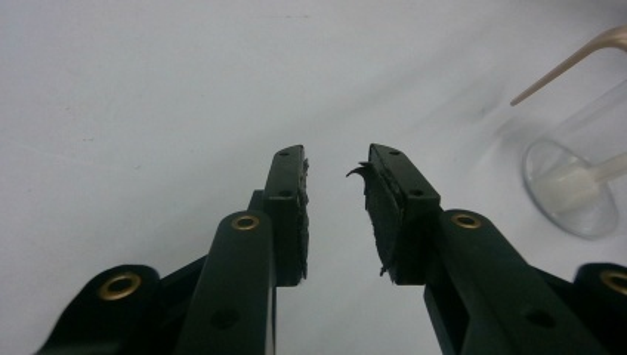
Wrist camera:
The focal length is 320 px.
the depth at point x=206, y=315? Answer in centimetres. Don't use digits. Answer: Five centimetres
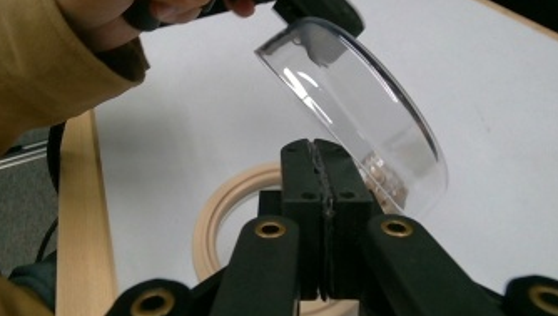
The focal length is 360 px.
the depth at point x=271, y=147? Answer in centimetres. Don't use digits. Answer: Thirty-one centimetres
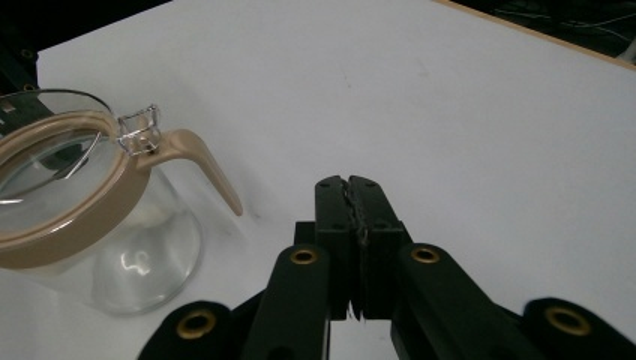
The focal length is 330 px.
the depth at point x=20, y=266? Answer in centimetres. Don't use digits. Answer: Fourteen centimetres
